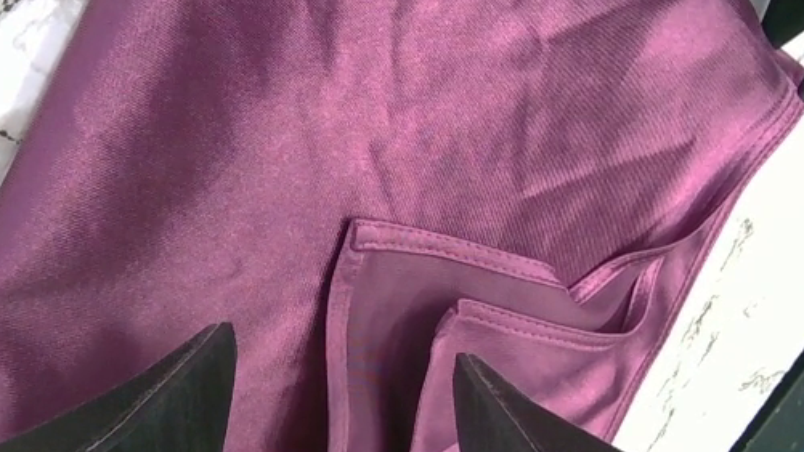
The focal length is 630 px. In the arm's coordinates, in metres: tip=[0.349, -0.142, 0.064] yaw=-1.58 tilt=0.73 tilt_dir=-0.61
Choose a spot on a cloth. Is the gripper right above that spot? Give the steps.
Cloth: at (392, 137)
Spot straight below the gripper: (277, 314)
Error right in the picture ≈ 0.039 m
Error up in the picture ≈ 0.050 m
Picture right, in the arm's axes = (cos(yaw), sin(yaw)) = (cos(-1.58), sin(-1.58)) = (-0.009, -1.000)
Picture up, in the arm's axes = (-sin(yaw), cos(yaw)) = (1.000, -0.009)
Move = error right × picture right + error up × picture up = 0.039 × (-0.009, -1.000) + 0.050 × (1.000, -0.009) = (0.050, -0.039) m
Goal = tip + move = (0.349, -0.142) + (0.050, -0.039) = (0.399, -0.181) m
Length of the move = √(0.050² + (-0.039)²) = 0.063 m
Lined up (within 0.02 m)? 0.063 ≥ 0.02, so no
